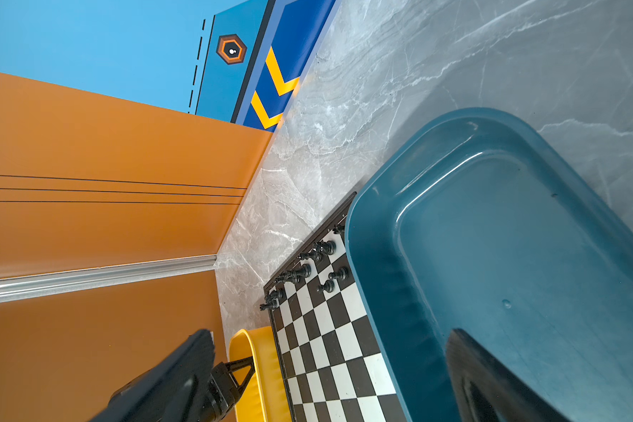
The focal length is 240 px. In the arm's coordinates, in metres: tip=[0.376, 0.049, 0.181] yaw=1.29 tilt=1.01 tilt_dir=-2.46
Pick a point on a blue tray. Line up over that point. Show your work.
Blue tray: at (487, 246)
Spot straight below the gripper: (485, 276)
Error right in the image: about 0.002 m
Error up in the image: about 0.022 m
Image right, in the arm's axes = (cos(yaw), sin(yaw)) = (cos(1.29), sin(1.29)) = (0.277, 0.961)
Image up, in the arm's axes = (-sin(yaw), cos(yaw)) = (-0.961, 0.277)
Move = error right * image right + error up * image up = 0.002 * (0.277, 0.961) + 0.022 * (-0.961, 0.277) = (-0.021, 0.008) m
New position = tip + move = (0.376, 0.049) + (-0.021, 0.008) = (0.355, 0.057) m
Length of the move = sqrt((-0.021)^2 + 0.008^2) = 0.022 m
Lined up to begin with (within 0.02 m)? 0.022 >= 0.02, so no
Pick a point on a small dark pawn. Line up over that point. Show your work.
Small dark pawn: at (325, 247)
Spot straight below the gripper: (485, 276)
Error right in the image: about -0.174 m
Error up in the image: about 0.007 m
Image right, in the arm's axes = (cos(yaw), sin(yaw)) = (cos(1.29), sin(1.29)) = (0.277, 0.961)
Image up, in the arm's axes = (-sin(yaw), cos(yaw)) = (-0.961, 0.277)
Move = error right * image right + error up * image up = -0.174 * (0.277, 0.961) + 0.007 * (-0.961, 0.277) = (-0.055, -0.165) m
New position = tip + move = (0.376, 0.049) + (-0.055, -0.165) = (0.321, -0.116) m
Length of the move = sqrt((-0.055)^2 + (-0.165)^2) = 0.174 m
Lined up to begin with (within 0.02 m)? 0.174 >= 0.02, so no
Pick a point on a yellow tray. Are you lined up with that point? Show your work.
Yellow tray: at (259, 341)
Spot straight below the gripper: (485, 276)
Error right in the image: about -0.357 m
Error up in the image: about -0.169 m
Image right, in the arm's axes = (cos(yaw), sin(yaw)) = (cos(1.29), sin(1.29)) = (0.277, 0.961)
Image up, in the arm's axes = (-sin(yaw), cos(yaw)) = (-0.961, 0.277)
Move = error right * image right + error up * image up = -0.357 * (0.277, 0.961) + (-0.169) * (-0.961, 0.277) = (0.064, -0.390) m
New position = tip + move = (0.376, 0.049) + (0.064, -0.390) = (0.440, -0.341) m
Length of the move = sqrt(0.064^2 + (-0.390)^2) = 0.395 m
Lined up (within 0.02 m)? 0.395 >= 0.02, so no
